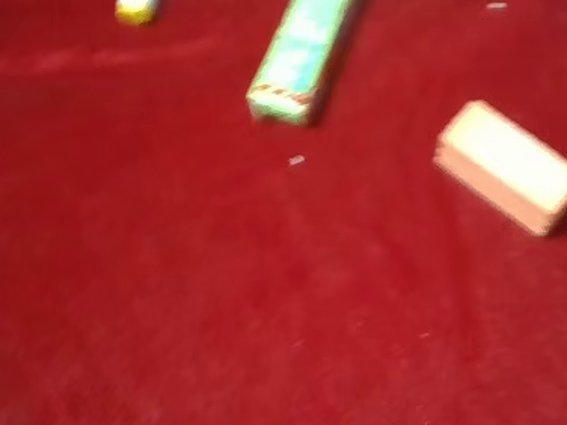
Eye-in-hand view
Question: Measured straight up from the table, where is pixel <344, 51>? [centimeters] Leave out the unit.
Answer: 0.0

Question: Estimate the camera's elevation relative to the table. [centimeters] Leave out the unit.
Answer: 44.4

